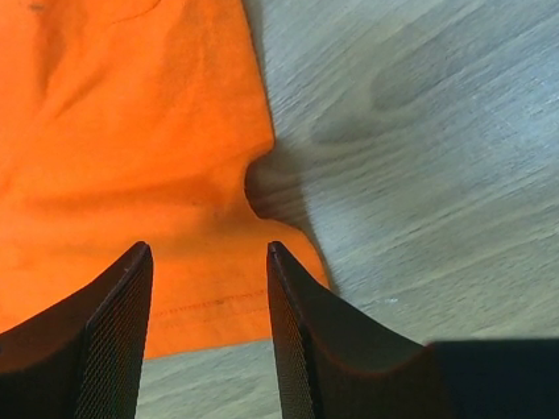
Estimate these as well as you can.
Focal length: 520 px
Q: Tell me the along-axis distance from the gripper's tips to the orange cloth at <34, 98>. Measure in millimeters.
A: 77
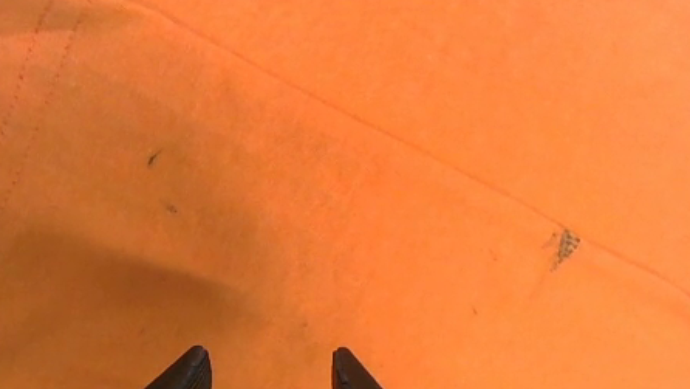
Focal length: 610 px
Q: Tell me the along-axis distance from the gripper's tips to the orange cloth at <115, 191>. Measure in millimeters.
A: 43
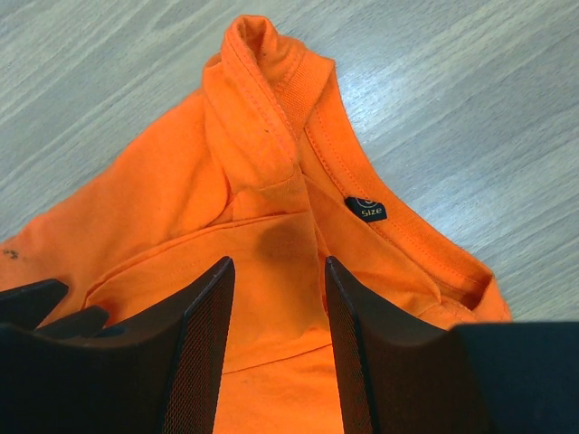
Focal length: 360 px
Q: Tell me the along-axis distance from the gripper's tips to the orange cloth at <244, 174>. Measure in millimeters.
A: 36
